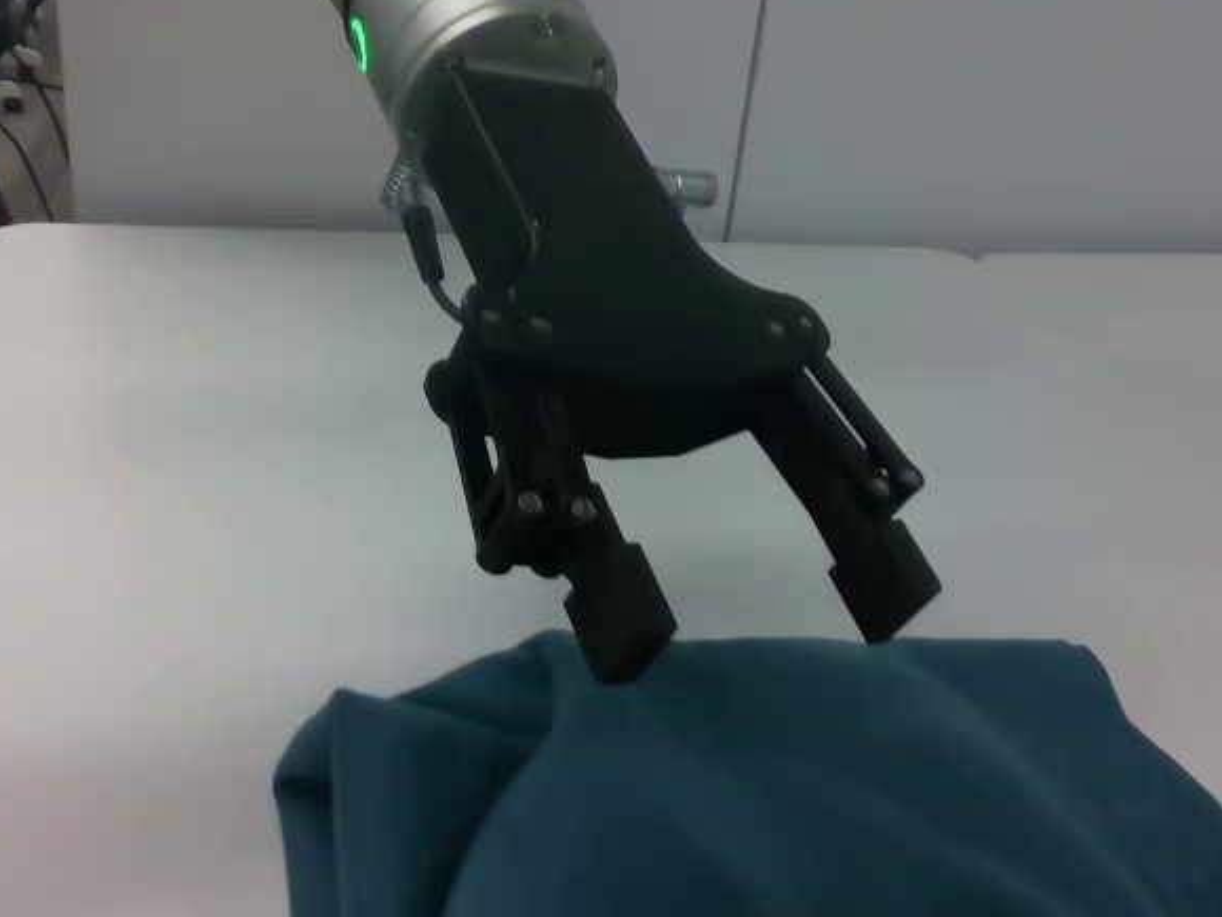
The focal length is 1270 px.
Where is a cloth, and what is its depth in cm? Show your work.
Location: (765, 778)
Endpoints: (279, 775), (1185, 775)
Apparent size = 1185 − 279 = 906 px
True size ≈ 25.5 cm
Distance from the camera = focal length × true size ÷ apparent size = 1270 × 25.5 ÷ 906 = 35.7 cm
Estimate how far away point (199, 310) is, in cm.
62.5
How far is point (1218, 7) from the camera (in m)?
0.810
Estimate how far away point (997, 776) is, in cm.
34.6
